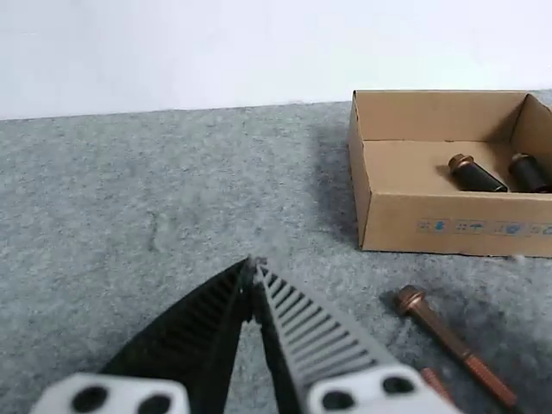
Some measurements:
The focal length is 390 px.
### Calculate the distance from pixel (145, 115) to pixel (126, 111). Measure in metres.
0.031 m.

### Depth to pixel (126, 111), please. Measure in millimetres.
454 mm.

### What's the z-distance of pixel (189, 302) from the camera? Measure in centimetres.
10.5 cm.

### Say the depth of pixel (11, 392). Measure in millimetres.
204 mm.

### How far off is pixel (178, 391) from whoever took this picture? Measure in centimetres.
7.2 cm.

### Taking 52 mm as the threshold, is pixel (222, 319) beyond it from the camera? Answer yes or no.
Yes.

